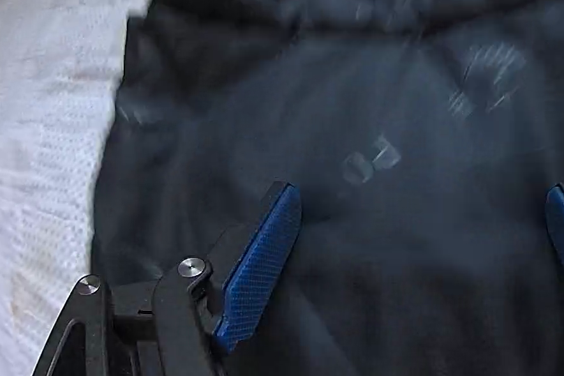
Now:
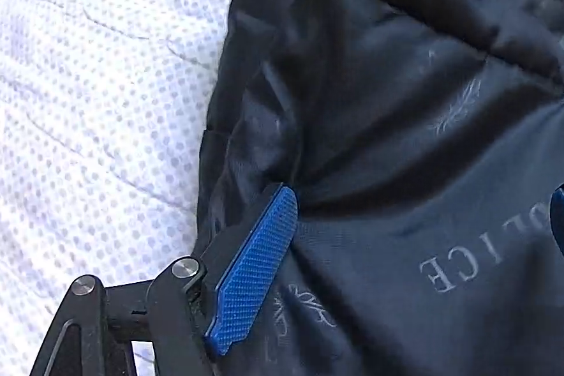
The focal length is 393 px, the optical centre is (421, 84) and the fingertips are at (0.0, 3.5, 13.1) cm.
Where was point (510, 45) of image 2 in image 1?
[321, 19]
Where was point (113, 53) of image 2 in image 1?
[80, 141]
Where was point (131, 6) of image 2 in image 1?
[87, 104]
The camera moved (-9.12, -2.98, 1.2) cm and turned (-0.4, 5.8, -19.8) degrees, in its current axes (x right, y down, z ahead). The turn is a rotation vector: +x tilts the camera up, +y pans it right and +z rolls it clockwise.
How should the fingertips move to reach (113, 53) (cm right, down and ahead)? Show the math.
In image 1: (80, 141)
Lens distortion: too large to triangulate
Depth by eye ≈ 15.0 cm
Right of the camera ≈ -15.3 cm
Down from the camera ≈ -1.5 cm
Offset = (right, down, depth) - fingertips = (-15.3, -1.5, 15.0) - (0.0, 3.5, 13.1) = (-15.3, -5.0, 1.9) cm
Between the fingers? no
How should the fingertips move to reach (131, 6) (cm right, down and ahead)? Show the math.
In image 1: (87, 104)
Lens distortion: too large to triangulate
Depth by eye ≈ 16.8 cm
Right of the camera ≈ -15.8 cm
Down from the camera ≈ -4.2 cm
Offset = (right, down, depth) - fingertips = (-15.8, -4.2, 16.8) - (0.0, 3.5, 13.1) = (-15.8, -7.7, 3.7) cm
Between the fingers? no
